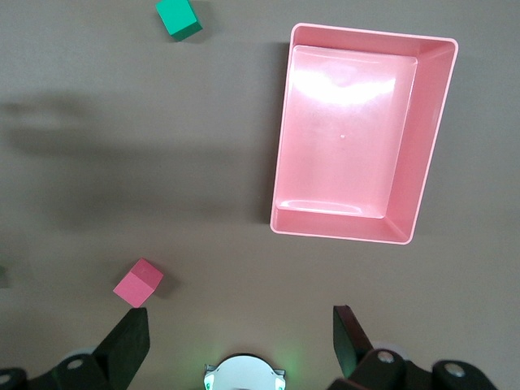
Operator: If the green cube at pixel <181, 22> swapped spots with whatever lies at the centre of the frame, would the centre item head right or left?
Robot: Left.
Operator: Should a rope on the pink bin at pixel <363, 105> be pulled rightwards to centre it in the frame?
Robot: No.
